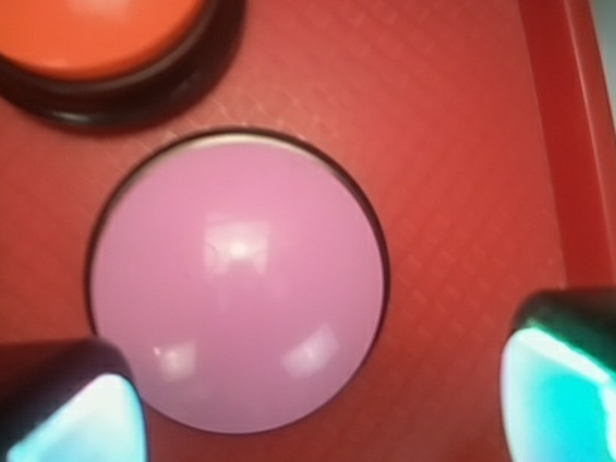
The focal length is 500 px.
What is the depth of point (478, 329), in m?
0.152
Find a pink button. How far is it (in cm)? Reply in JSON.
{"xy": [240, 275], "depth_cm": 11.2}
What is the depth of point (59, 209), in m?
0.134
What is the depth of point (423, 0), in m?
0.162
